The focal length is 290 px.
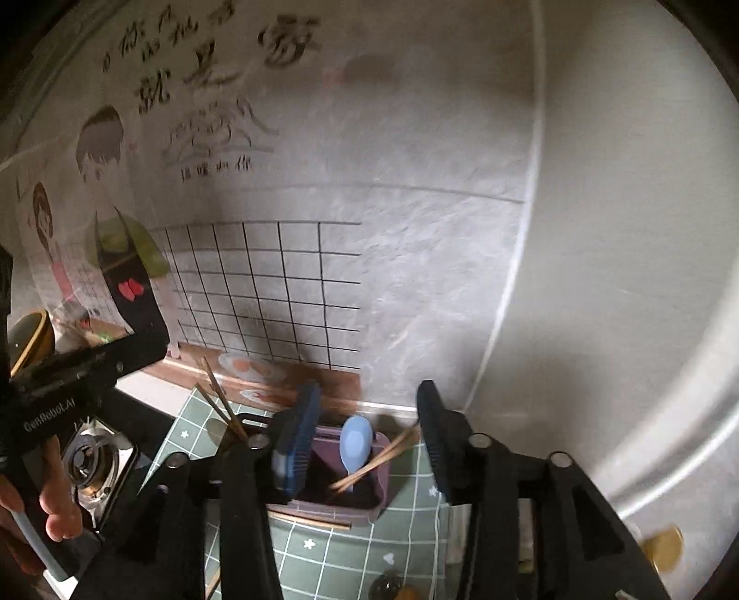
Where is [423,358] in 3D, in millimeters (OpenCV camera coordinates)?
(64, 51, 322)

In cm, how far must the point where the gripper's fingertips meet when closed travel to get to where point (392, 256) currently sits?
15.5

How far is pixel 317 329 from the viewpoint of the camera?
322mm

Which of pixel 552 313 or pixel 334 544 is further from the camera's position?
pixel 334 544

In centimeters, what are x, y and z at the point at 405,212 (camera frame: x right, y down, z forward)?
(3.1, -8.6, 22.8)

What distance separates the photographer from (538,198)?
0.185m

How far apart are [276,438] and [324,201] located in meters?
0.206

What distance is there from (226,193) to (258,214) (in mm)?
43

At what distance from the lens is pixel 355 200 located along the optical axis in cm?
22.9

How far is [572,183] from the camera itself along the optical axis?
0.131 meters

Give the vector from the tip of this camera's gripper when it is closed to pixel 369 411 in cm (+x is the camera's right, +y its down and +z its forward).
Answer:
(0.1, 10.1, 25.7)

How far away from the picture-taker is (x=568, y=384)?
0.132 metres

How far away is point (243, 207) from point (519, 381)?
29.7 centimetres

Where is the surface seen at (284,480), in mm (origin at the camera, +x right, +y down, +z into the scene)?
(-24, 47, 69)

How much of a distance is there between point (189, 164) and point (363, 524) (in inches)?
17.74

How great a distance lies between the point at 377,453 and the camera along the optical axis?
0.280 meters

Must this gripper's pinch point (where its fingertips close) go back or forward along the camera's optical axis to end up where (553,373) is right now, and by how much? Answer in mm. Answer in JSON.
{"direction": "forward", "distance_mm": 24}

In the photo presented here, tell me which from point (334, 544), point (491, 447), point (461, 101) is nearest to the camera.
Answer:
point (491, 447)

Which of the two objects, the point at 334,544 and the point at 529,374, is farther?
the point at 334,544

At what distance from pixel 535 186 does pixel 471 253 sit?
0.085m

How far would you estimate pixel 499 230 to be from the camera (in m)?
0.222

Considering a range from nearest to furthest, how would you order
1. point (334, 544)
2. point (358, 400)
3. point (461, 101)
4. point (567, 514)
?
point (567, 514) → point (461, 101) → point (334, 544) → point (358, 400)

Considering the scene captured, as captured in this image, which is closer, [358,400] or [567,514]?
[567,514]

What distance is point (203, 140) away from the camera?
0.205 metres

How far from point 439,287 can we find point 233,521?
0.252 meters

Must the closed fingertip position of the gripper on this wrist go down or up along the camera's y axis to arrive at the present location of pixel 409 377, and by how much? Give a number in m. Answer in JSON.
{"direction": "down", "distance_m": 0.042}

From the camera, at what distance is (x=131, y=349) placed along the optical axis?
127mm
